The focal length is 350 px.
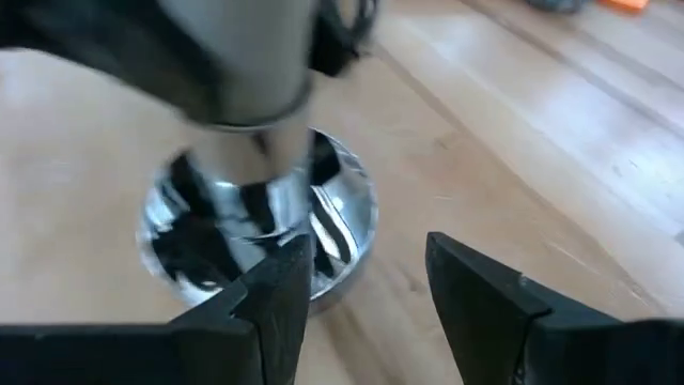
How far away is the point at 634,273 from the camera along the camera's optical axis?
157 mm

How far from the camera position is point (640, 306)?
0.147 m

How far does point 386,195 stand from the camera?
179 mm

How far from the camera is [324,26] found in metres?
0.103

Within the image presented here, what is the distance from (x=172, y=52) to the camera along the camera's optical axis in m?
0.071

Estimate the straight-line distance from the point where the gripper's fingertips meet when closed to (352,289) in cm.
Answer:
4.5

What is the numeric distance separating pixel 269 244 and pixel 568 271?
0.439 feet

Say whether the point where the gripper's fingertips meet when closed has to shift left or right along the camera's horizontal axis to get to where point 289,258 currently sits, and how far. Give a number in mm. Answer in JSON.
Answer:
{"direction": "left", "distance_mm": 23}

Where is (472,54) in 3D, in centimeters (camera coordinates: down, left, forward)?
(-10.5, -9.9, 25.9)

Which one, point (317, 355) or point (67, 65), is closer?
point (317, 355)

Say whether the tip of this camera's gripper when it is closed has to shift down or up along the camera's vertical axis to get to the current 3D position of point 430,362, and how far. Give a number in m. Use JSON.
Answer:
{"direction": "down", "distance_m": 0.046}

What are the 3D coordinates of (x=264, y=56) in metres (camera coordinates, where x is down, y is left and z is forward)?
(-0.033, 0.018, 0.082)

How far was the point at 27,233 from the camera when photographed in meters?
0.157

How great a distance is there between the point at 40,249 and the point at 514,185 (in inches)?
9.11

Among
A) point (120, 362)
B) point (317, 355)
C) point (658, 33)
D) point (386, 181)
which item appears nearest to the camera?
point (120, 362)

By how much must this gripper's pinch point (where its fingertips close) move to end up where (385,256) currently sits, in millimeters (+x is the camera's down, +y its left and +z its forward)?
(10, -10, 49)

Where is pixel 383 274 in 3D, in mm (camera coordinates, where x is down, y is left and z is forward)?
(36, -19, 153)

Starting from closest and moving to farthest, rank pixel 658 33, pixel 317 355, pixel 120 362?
pixel 120 362, pixel 317 355, pixel 658 33

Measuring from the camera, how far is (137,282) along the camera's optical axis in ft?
0.478

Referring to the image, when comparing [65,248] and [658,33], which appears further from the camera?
[658,33]

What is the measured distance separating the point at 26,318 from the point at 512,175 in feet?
0.763

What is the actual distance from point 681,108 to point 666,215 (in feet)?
0.350

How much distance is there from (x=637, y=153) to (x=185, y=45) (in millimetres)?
247

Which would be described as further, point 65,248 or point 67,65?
point 67,65

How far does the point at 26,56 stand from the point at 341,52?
9.96 inches

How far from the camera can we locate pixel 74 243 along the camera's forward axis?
15.5 centimetres

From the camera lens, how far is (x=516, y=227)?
17.0 centimetres
